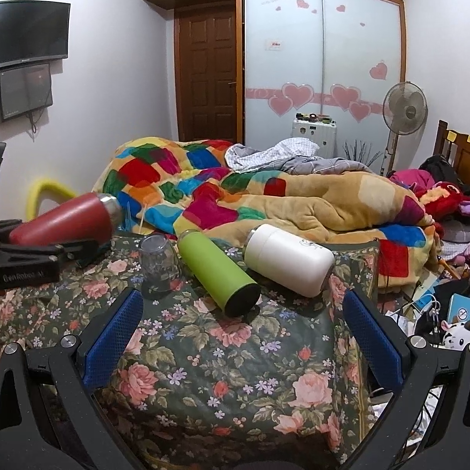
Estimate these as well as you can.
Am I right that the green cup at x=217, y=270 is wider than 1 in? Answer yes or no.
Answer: Yes
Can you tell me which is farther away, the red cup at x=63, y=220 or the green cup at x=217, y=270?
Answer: The green cup
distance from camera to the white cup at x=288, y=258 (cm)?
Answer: 34.9 cm
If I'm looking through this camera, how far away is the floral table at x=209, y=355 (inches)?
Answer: 11.6 in
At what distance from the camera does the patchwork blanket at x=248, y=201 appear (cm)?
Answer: 80.9 cm
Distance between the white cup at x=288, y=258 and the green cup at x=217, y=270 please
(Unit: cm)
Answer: 10.8 cm
